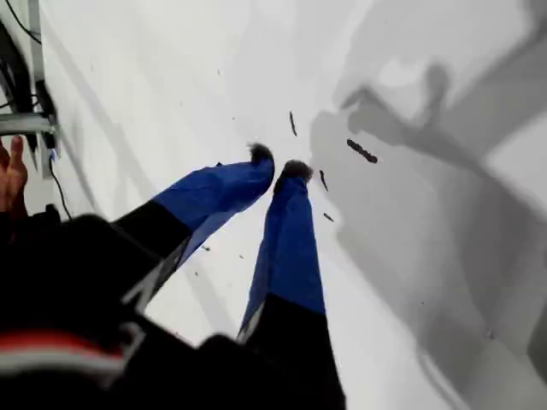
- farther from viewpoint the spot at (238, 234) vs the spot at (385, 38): the spot at (238, 234)
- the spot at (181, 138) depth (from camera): 273 millimetres
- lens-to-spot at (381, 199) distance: 168 millimetres
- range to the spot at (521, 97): 125 millimetres
